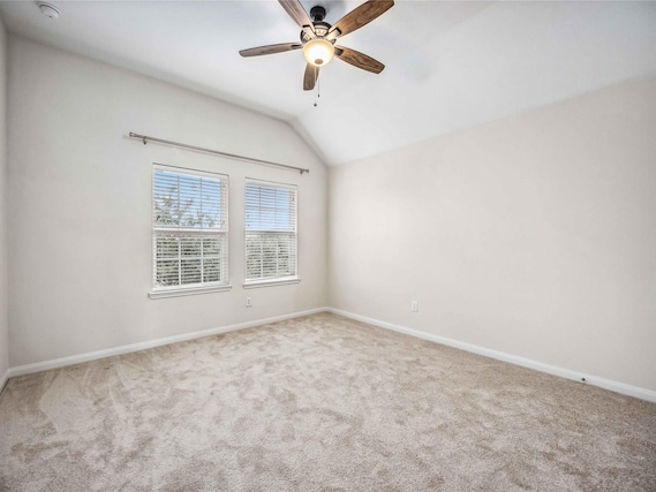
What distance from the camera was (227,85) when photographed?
3580 millimetres

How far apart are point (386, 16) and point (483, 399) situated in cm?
311

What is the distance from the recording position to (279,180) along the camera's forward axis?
179 inches

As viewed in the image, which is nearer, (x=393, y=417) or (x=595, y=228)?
(x=393, y=417)

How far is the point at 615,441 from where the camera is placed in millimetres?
1861

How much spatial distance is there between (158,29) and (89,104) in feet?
3.67

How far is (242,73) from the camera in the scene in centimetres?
332

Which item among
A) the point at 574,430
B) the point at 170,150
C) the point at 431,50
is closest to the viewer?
the point at 574,430

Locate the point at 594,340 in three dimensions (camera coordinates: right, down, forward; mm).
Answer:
(2228, 792, 2594)

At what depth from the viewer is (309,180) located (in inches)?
194

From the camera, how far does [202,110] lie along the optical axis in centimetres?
379

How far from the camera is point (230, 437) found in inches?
73.9

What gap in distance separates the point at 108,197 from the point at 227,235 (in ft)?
4.38

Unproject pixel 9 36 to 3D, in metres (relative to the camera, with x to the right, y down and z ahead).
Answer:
(-2.83, -1.87, 2.70)

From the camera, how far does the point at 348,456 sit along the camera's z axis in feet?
5.62

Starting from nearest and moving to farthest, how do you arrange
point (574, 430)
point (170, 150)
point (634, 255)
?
point (574, 430) → point (634, 255) → point (170, 150)

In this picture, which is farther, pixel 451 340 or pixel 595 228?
pixel 451 340

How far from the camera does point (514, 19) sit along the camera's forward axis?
2.39 meters

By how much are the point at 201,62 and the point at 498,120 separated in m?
3.11

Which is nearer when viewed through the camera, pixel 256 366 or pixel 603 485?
pixel 603 485

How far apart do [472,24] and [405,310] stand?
3.07 m

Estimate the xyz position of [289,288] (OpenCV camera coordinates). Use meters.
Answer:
(-0.59, 0.65, 4.67)

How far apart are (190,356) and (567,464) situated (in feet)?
10.2
